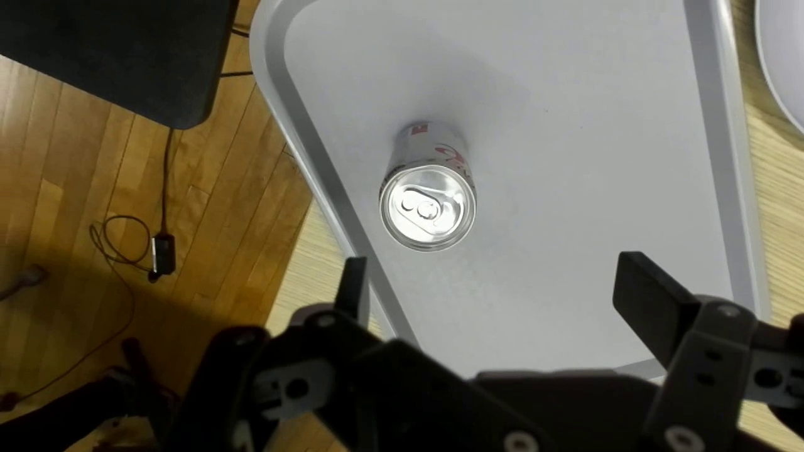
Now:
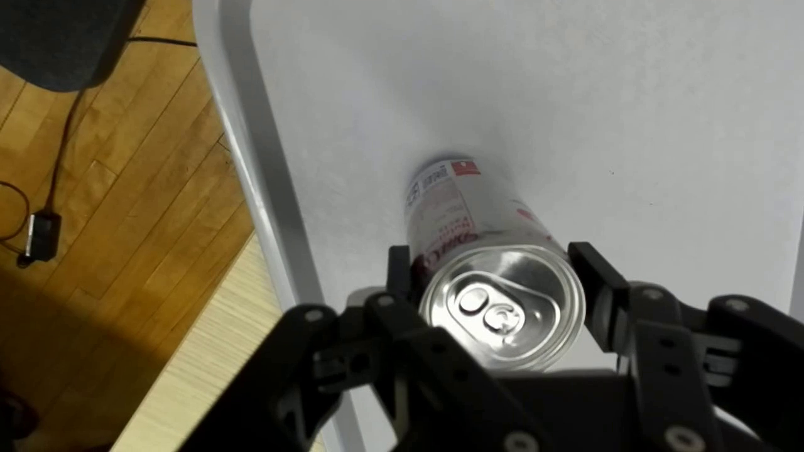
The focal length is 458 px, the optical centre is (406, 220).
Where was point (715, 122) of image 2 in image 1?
[611, 60]
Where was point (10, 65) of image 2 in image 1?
[158, 120]
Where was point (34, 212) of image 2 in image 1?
[153, 236]
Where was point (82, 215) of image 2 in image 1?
[189, 232]
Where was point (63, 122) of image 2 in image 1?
[162, 159]
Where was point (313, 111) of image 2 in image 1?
[334, 111]
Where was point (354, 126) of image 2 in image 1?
[362, 115]
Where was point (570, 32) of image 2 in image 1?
[490, 22]
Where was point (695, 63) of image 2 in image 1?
[584, 23]
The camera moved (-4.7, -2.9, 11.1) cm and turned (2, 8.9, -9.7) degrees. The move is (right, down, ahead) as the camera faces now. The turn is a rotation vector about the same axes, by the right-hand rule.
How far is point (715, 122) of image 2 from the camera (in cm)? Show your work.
In image 1: (611, 60)
Lens distortion: small
Without the rotation = (611, 60) rotated by (-2, -8.9, 9.7) degrees = (550, 115)
Disparity in x = 550 - 715 = -165 px
Pixels from centre = 550 - 406 = 144 px
Depth = (focal length × move right - pixels from centre × move ahead) / disparity = (458 × (-4.7) - 144 × 11.1) / (-165) = (-2152.6 - 1598.4) / (-165) = -3751 / (-165) = 22.7 cm
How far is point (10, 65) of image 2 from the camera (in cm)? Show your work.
In image 1: (158, 120)
Lens distortion: small
Without the rotation = (158, 120) rotated by (-2, -8.9, 9.7) degrees = (82, 77)
Disparity in x = 82 - 10 = 72 px
Pixels from centre = 82 - 406 = -324 px
Depth = (focal length × move right - pixels from centre × move ahead) / disparity = (458 × (-4.7) - (-324) × 11.1) / 72 = (-2152.6 - (-3596.4)) / 72 = 1443.8 / 72 = 20.1 cm
